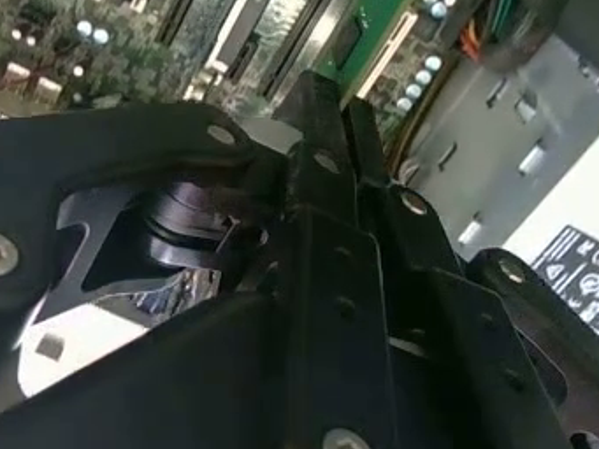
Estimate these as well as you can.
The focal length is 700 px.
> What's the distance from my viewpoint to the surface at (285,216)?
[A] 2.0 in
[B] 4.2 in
B
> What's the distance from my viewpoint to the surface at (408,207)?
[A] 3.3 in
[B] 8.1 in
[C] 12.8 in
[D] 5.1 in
D
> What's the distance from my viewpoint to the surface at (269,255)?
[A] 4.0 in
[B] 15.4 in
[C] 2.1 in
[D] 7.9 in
A
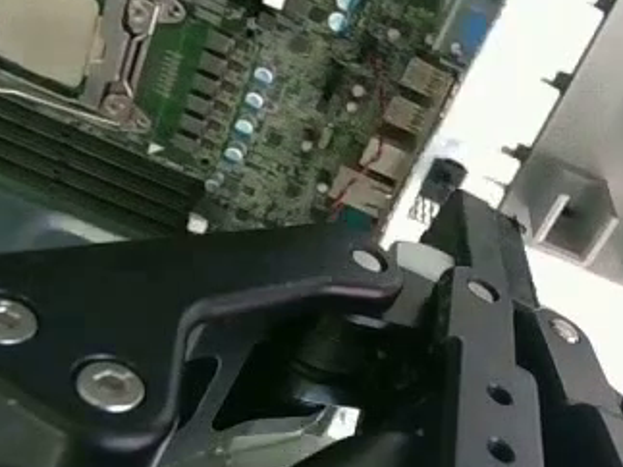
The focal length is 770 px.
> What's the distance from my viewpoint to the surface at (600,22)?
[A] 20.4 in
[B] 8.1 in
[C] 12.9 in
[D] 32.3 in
C
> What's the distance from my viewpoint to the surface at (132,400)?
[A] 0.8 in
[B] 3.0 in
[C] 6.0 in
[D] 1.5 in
B
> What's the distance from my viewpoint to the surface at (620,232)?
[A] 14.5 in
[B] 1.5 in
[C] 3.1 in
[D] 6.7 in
A
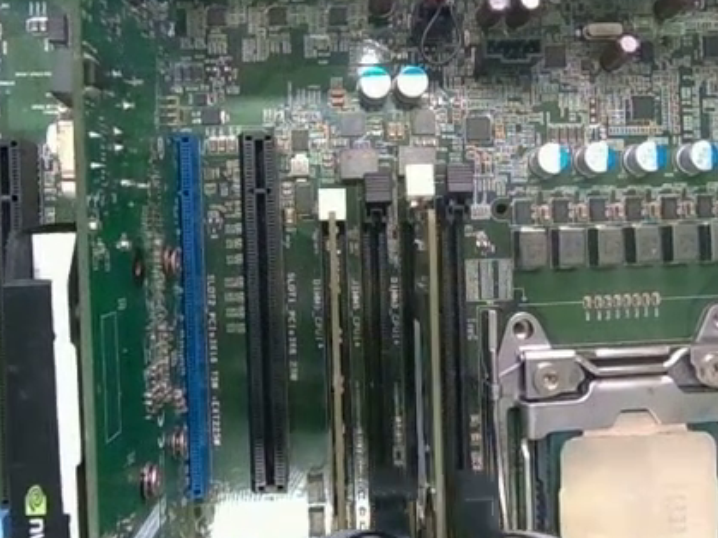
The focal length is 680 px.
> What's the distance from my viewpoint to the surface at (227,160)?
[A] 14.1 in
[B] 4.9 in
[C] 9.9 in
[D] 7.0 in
D
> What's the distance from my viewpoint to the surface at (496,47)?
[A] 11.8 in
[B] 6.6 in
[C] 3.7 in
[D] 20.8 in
B
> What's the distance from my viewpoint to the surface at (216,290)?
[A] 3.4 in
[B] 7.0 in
B
